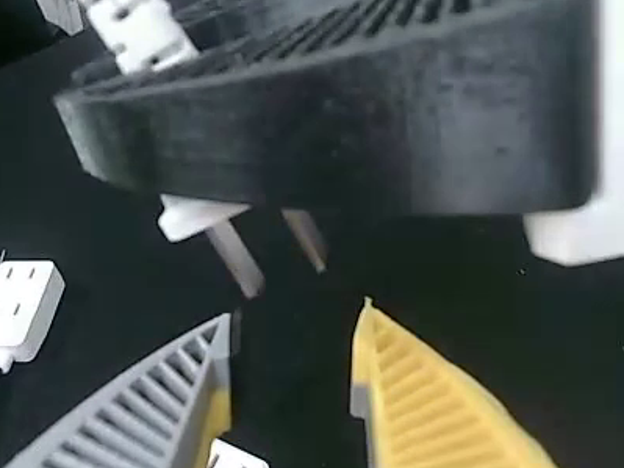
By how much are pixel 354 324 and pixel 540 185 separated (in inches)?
11.22

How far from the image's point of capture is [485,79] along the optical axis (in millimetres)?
64

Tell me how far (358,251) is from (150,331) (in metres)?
0.115

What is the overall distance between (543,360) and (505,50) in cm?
29.0

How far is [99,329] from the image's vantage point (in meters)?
0.346

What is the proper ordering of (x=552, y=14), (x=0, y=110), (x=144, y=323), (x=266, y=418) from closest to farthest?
(x=552, y=14) < (x=266, y=418) < (x=144, y=323) < (x=0, y=110)

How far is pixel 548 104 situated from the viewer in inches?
2.52

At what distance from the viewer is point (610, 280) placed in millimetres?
362

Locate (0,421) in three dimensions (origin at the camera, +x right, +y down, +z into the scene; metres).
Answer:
(-0.138, 0.083, 0.313)

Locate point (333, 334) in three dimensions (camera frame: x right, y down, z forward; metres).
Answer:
(0.010, 0.048, 0.346)

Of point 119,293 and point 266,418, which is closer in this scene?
point 266,418

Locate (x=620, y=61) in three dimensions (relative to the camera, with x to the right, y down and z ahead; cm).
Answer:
(2.7, -1.5, 6.3)

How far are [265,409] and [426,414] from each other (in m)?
0.225

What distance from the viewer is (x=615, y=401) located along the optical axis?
12.39 inches

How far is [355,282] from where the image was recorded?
366mm

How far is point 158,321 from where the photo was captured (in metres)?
0.350

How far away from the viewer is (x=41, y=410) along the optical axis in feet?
1.039

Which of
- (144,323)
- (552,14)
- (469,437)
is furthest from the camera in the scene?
(144,323)

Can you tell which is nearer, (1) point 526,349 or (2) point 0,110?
(1) point 526,349

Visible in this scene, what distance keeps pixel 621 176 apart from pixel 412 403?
0.049 meters

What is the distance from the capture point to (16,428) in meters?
0.310

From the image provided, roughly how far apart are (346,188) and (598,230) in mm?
25

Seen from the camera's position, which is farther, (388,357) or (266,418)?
(266,418)
